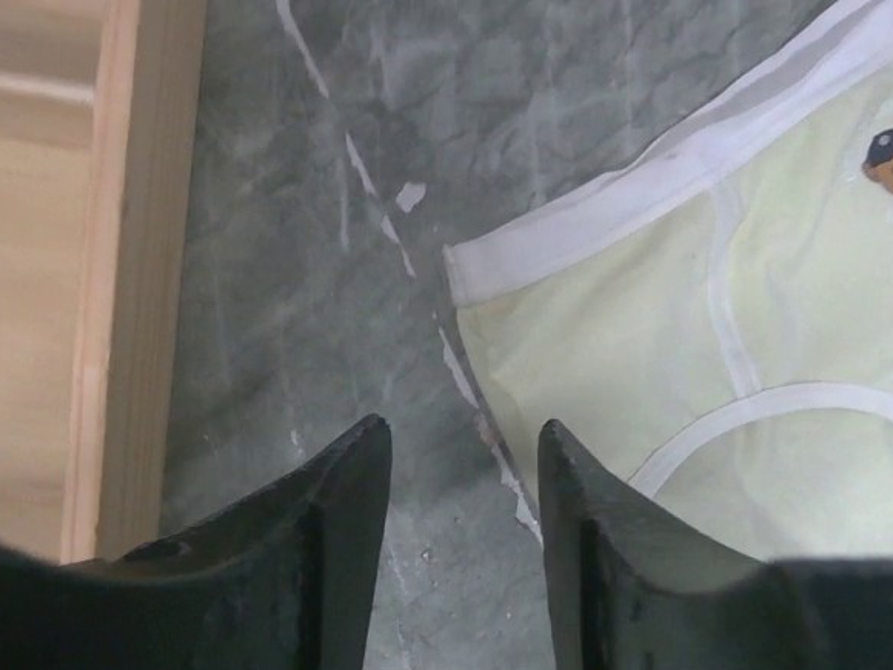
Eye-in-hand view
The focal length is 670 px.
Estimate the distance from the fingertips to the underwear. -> 12.7 centimeters, roughly.
